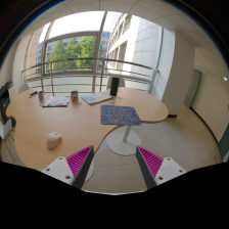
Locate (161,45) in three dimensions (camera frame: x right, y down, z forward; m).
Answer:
(1.224, -1.813, 1.551)

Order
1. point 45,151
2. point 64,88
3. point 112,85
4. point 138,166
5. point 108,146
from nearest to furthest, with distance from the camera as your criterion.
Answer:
point 45,151
point 112,85
point 138,166
point 108,146
point 64,88

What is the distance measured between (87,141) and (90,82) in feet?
6.132

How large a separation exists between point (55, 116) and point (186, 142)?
7.917 feet

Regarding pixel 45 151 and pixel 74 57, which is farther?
pixel 74 57

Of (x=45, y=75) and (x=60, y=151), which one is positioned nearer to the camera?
(x=60, y=151)

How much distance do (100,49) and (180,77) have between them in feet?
6.741

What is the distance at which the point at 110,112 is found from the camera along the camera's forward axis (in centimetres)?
70.5

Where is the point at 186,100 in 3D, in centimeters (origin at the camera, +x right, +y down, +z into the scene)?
(387.2, -72.6, 358.3)

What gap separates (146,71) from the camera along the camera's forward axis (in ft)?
6.832

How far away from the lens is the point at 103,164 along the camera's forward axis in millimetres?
1034

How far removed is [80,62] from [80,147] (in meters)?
1.972

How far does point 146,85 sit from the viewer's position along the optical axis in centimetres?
234.2

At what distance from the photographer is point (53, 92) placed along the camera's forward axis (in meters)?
1.936

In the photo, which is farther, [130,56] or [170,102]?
[130,56]

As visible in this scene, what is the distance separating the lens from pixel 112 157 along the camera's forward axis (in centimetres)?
116.3

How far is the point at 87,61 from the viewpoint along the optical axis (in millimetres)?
1721

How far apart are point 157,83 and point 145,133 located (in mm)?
1363

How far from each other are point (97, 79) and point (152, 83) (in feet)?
4.814

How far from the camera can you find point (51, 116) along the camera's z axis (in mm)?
561

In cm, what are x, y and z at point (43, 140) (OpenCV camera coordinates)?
(-41.4, 15.3, 37.4)

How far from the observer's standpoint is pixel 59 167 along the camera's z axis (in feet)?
0.230

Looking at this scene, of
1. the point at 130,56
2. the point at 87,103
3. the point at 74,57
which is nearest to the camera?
the point at 87,103
